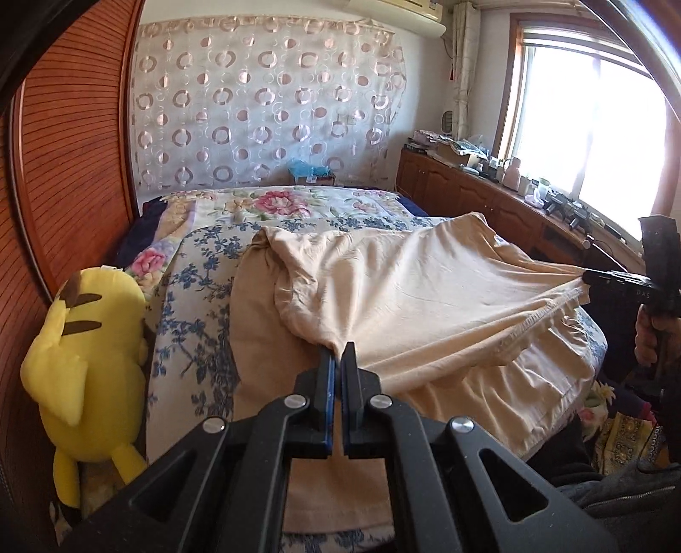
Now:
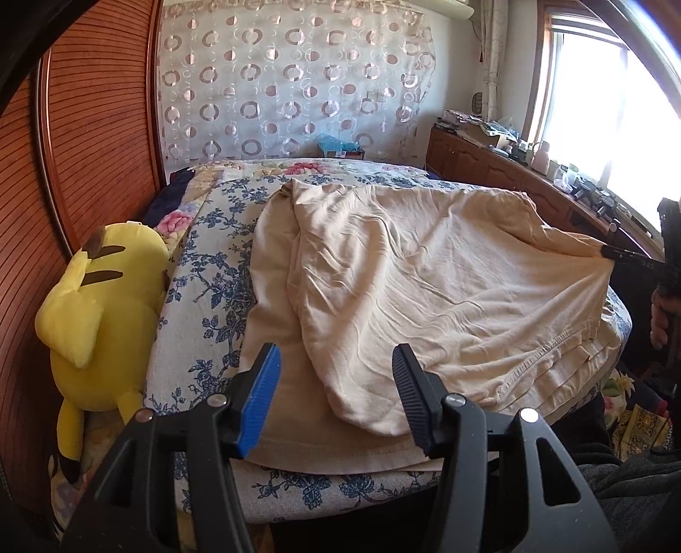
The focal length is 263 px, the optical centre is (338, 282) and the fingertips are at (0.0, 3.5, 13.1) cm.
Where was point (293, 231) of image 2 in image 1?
[270, 288]
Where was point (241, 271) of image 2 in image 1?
[221, 342]
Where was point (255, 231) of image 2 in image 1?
[231, 293]
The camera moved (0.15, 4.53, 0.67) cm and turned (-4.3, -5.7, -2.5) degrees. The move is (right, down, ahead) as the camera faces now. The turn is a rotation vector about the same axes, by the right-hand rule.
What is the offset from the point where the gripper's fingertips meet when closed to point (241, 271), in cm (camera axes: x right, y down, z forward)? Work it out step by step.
In image 1: (221, 342)
Lens distortion: too large to triangulate
Depth by eye ~ 23.5 cm
Right of the camera ~ -9.1 cm
Down from the camera ~ -1.0 cm
From the fingertips = (right, down, depth) - fingertips = (-9.1, -1.0, 23.5) - (0.0, 3.5, 13.1) = (-9.1, -4.5, 10.4) cm
Between the fingers? no
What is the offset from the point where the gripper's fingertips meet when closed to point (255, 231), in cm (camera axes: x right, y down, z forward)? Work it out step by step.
In image 1: (231, 293)
Lens distortion: too large to triangulate
Depth by eye ~ 26.8 cm
Right of the camera ~ -8.9 cm
Down from the camera ~ -5.5 cm
From the fingertips = (right, down, depth) - fingertips = (-8.9, -5.5, 26.8) - (0.0, 3.5, 13.1) = (-8.9, -9.0, 13.7) cm
Between the fingers? no
